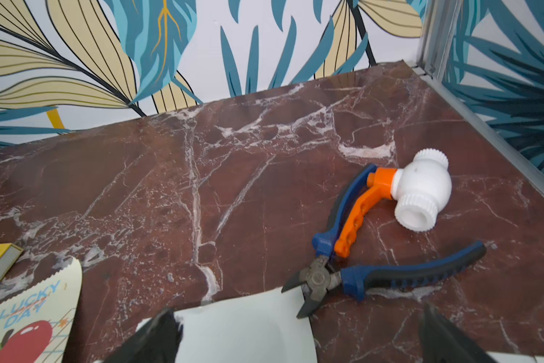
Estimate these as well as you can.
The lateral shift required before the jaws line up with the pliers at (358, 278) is 43 mm to the right.
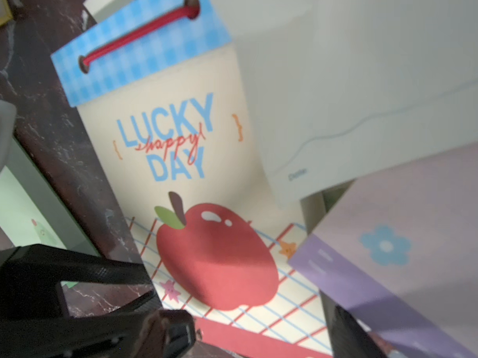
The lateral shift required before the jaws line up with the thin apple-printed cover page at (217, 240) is 11 mm to the left.
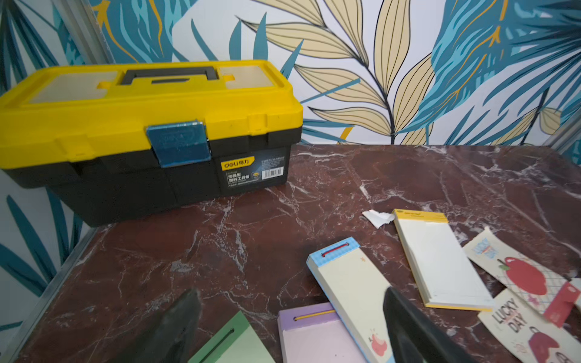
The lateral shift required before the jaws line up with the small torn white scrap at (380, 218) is 166 mm to the right.
